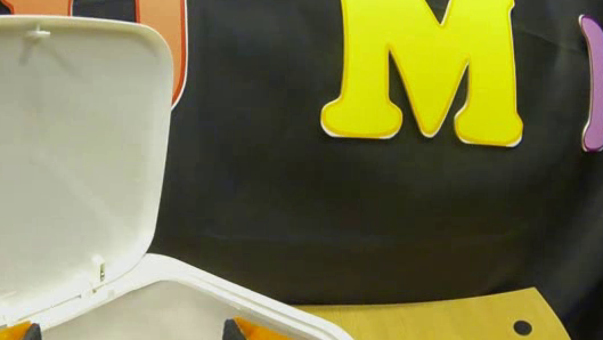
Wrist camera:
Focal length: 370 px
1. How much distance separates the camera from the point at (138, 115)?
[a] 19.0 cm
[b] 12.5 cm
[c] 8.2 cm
[a] 19.0 cm
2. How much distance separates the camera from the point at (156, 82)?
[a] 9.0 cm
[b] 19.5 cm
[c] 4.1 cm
[b] 19.5 cm
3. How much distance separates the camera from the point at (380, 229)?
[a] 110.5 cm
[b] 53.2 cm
[b] 53.2 cm
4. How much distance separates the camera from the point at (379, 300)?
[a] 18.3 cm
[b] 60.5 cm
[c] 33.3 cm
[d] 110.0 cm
[b] 60.5 cm
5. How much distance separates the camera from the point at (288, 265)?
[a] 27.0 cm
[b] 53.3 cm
[b] 53.3 cm
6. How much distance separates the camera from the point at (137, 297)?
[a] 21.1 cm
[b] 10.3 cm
[a] 21.1 cm
